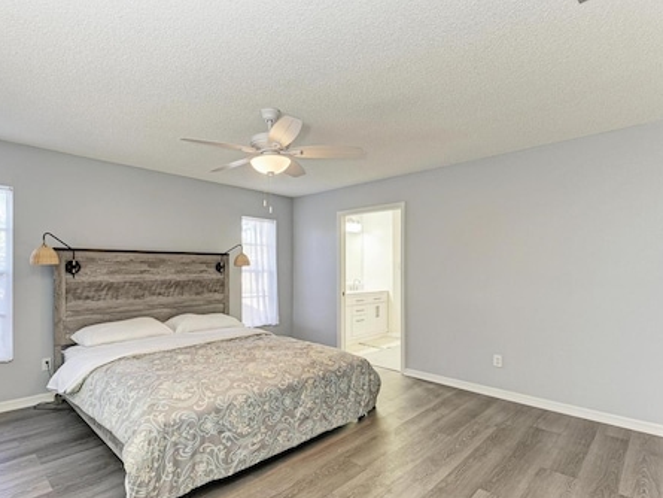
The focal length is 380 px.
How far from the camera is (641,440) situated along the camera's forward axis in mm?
3198

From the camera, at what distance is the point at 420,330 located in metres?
4.66

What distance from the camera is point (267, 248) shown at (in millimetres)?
5672

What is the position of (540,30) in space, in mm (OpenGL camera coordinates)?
(997, 1065, -2111)

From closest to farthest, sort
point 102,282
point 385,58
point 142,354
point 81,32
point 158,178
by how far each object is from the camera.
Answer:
point 81,32, point 385,58, point 142,354, point 102,282, point 158,178

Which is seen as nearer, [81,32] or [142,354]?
[81,32]

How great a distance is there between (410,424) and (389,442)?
0.41 meters

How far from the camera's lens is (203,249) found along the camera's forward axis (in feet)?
15.6

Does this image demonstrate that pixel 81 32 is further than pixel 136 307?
No

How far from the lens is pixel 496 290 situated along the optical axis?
4.17 meters

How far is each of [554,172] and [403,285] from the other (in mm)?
1876

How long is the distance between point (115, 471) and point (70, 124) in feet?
8.56

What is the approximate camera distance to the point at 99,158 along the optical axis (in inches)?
147

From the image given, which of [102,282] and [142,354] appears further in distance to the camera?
[102,282]

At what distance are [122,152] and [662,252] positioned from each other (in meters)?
4.73

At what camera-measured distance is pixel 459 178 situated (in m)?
4.46

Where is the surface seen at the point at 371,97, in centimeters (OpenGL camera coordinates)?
(24, 101, -270)

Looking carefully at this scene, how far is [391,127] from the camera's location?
3.26 meters

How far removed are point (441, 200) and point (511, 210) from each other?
0.73 m

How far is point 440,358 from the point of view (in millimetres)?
4513

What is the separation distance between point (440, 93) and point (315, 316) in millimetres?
3790

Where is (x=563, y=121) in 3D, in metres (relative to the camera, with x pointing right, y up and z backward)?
(1.78, 0.98, -3.36)

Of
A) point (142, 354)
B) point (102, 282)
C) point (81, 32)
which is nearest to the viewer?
point (81, 32)
